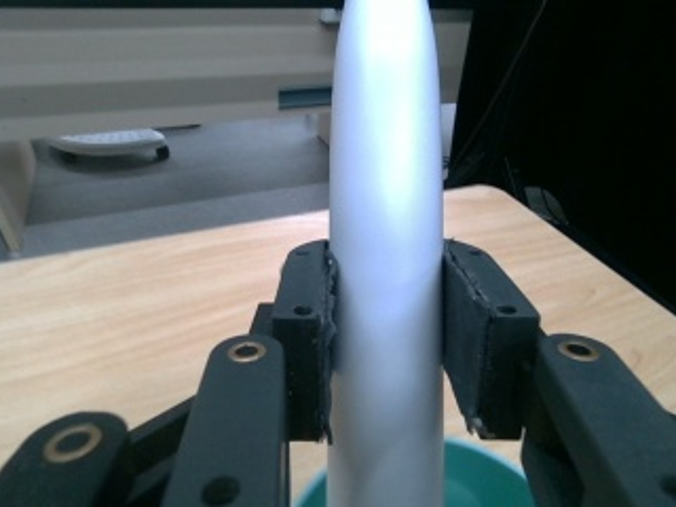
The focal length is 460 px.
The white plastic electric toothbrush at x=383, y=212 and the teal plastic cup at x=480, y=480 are 4.2 inches apart.
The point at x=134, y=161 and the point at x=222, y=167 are 12.9 inches apart.
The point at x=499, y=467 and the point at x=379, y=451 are 2.8 inches apart.
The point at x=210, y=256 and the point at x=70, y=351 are 4.9 inches apart.
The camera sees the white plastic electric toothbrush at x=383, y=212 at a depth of 3.5 inches.
